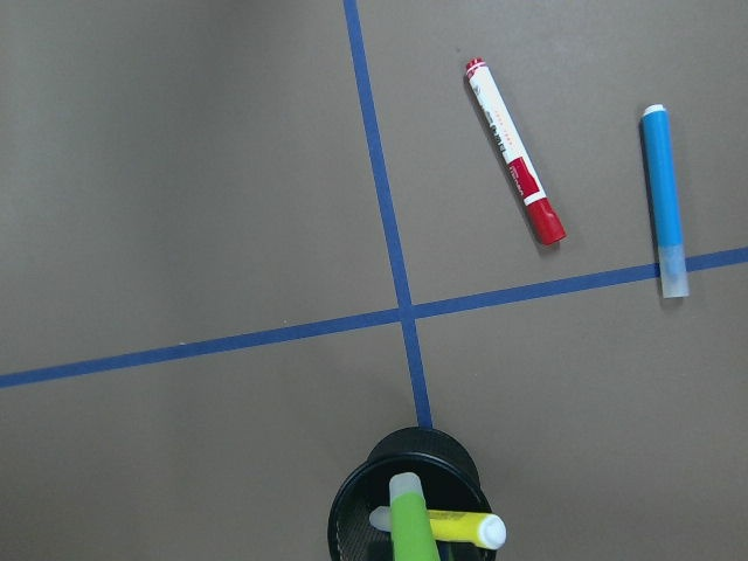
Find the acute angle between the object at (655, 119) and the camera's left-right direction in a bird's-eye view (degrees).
85 degrees

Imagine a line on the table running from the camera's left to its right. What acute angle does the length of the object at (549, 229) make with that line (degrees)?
68 degrees

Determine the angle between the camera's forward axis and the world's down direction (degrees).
9 degrees

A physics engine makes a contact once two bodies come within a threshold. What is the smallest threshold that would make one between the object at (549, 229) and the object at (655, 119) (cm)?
6.1 cm

